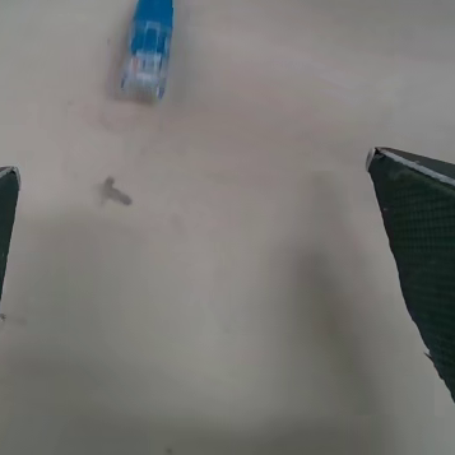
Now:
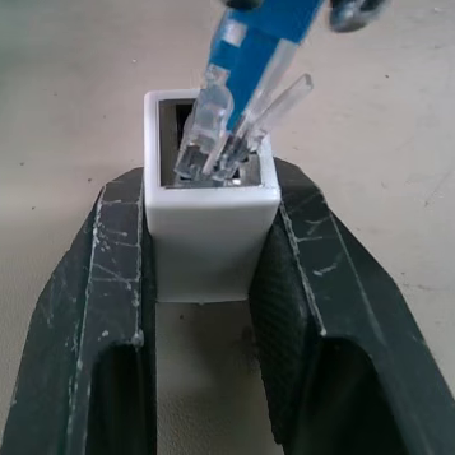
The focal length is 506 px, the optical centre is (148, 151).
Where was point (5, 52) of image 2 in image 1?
out of view
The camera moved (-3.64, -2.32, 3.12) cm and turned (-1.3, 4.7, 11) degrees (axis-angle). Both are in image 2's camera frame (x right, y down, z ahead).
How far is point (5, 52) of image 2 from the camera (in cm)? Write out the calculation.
Match in image 1: out of view, so can't triangulate
Estimated depth: about 12.1 cm
